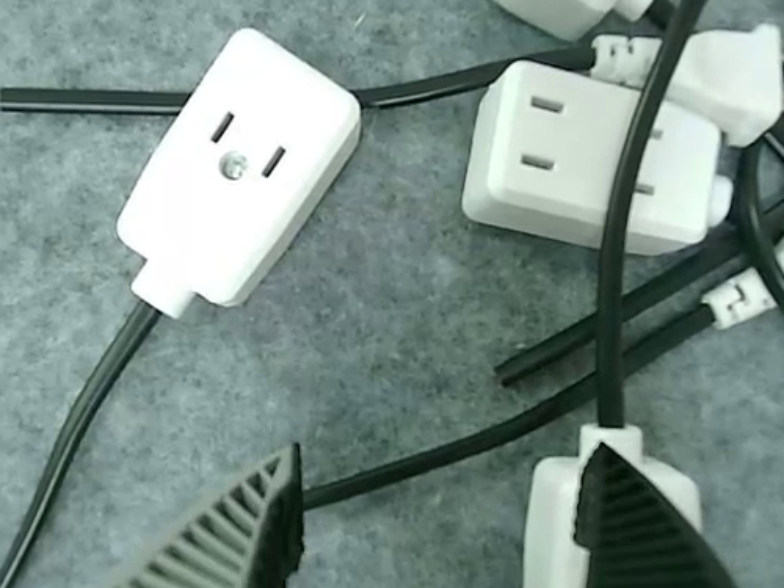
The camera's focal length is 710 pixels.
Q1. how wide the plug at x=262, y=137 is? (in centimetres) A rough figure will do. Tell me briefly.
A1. To grasp the plug at x=262, y=137, the gripper must open about 3 centimetres.

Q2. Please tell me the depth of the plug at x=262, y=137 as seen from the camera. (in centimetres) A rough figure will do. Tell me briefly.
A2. From the viewpoint of this photo, the plug at x=262, y=137 is 12 centimetres away.

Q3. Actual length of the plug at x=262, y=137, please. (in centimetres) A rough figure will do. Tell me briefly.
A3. Taking its longest dimension, the plug at x=262, y=137 measures about 5 centimetres.

